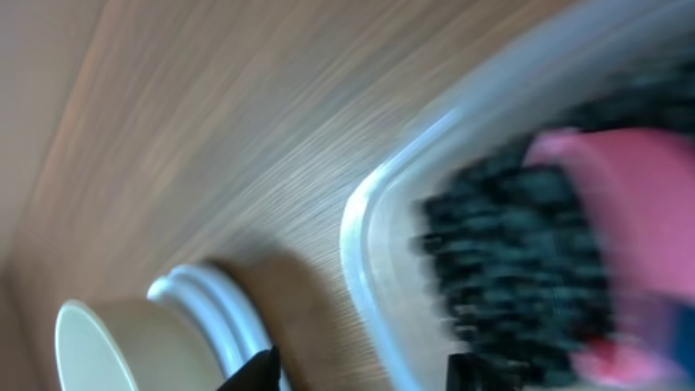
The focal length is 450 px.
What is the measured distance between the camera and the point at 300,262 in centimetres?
30.3

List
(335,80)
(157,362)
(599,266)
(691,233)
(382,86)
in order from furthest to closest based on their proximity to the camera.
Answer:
(157,362)
(335,80)
(382,86)
(599,266)
(691,233)

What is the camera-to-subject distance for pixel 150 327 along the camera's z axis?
29.7 cm

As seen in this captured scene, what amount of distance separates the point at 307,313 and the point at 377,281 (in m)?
0.15

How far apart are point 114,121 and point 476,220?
412mm

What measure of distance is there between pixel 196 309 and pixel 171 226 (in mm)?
114

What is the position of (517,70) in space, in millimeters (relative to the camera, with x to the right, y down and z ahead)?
(45, -33, 118)

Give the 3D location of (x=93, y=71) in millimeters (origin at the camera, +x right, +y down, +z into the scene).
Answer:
(-257, -126, 472)

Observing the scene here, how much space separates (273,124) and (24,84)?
1.155ft

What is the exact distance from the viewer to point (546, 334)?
0.490 ft

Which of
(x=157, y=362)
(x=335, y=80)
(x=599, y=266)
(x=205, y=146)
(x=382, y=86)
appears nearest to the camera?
(x=599, y=266)

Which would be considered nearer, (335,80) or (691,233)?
(691,233)

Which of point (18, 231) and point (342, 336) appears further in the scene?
point (18, 231)

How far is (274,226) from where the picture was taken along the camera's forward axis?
1.035 feet

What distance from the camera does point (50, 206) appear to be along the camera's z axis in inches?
25.52

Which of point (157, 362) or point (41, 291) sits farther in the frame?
point (41, 291)

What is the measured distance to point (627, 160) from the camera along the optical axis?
12.0cm

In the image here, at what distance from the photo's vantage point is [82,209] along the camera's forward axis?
1.847 ft

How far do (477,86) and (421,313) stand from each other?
0.09 meters

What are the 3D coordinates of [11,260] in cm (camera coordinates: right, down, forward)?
(-62.6, 12.3, 86.3)

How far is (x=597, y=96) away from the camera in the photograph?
0.14m

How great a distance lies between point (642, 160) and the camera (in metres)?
0.12
